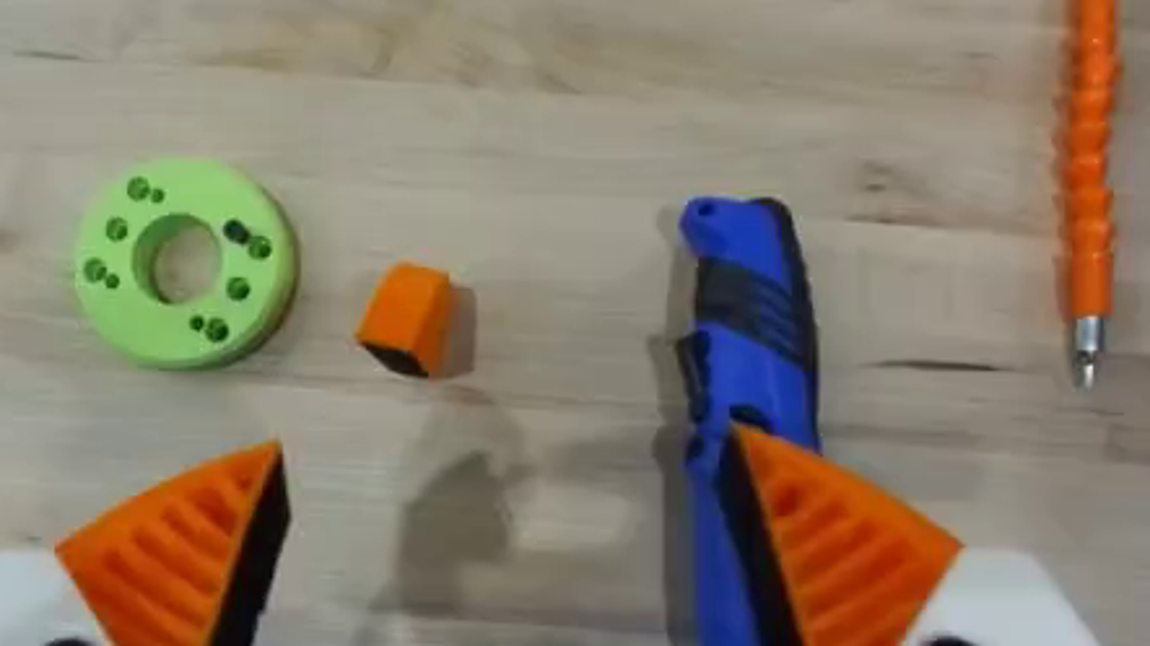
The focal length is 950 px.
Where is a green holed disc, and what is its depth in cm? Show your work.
Position in the image: (172, 193)
Opposite edges: (76, 263), (294, 263)
Size in pixels = 294 - 76 = 218 px
True size ≈ 9.0 cm
Distance = focal length × true size / size in pixels = 950 × 9.0 / 218 = 39.2 cm
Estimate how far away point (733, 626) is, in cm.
34.9
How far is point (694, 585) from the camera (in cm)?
39.2
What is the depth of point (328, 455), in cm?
40.3
